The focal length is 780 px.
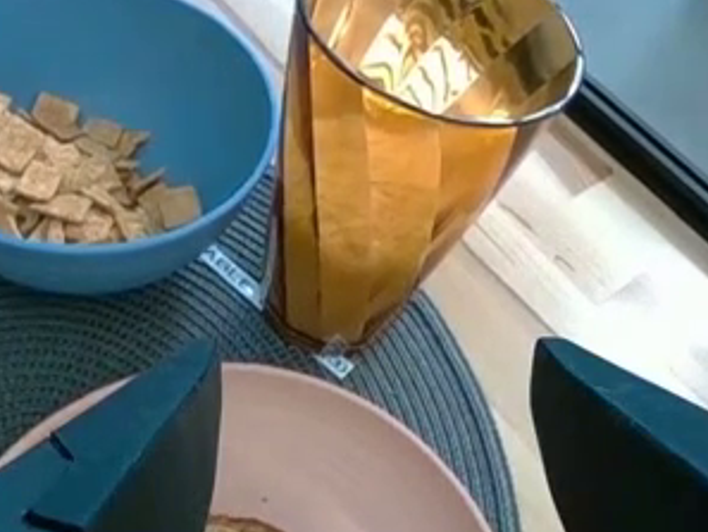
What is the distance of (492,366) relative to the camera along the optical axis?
361 millimetres

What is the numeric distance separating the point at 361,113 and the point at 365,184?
0.028 meters

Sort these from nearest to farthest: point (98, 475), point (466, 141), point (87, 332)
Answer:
point (98, 475) → point (466, 141) → point (87, 332)

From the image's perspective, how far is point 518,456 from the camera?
0.337 m

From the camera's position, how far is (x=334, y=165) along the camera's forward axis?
0.243 meters

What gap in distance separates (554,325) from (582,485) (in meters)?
0.297

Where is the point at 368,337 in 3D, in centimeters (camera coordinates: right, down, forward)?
(0.6, 3.1, 33.5)

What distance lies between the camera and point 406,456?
11.76 inches

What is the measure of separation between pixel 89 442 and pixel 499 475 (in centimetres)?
27.6

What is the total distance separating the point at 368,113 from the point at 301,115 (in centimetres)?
3.3

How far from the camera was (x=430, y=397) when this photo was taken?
0.340 meters

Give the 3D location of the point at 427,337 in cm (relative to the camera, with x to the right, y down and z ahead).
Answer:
(3.3, 3.3, 35.8)

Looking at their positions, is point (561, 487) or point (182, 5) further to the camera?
point (182, 5)

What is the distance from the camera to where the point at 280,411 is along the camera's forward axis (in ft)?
0.990

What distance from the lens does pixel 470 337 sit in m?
0.367

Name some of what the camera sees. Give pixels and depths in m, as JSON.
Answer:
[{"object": "small blue bowl", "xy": [79, 125], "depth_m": 0.362}]

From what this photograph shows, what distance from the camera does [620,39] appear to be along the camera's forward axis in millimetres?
2200

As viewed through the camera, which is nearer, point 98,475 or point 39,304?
point 98,475
